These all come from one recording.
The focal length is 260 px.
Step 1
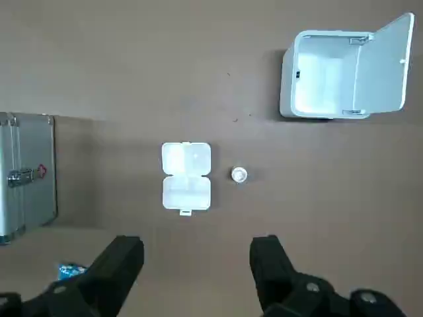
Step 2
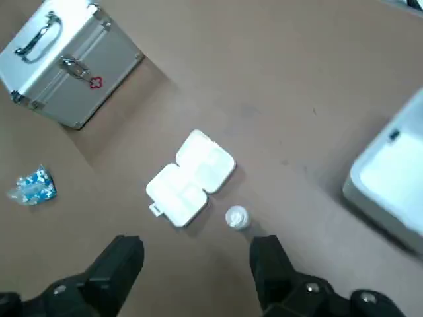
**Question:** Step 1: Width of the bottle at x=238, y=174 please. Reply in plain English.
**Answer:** The bottle at x=238, y=174: about 4 centimetres.

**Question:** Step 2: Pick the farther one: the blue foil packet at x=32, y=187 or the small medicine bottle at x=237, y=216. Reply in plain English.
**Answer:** The blue foil packet, by depth.

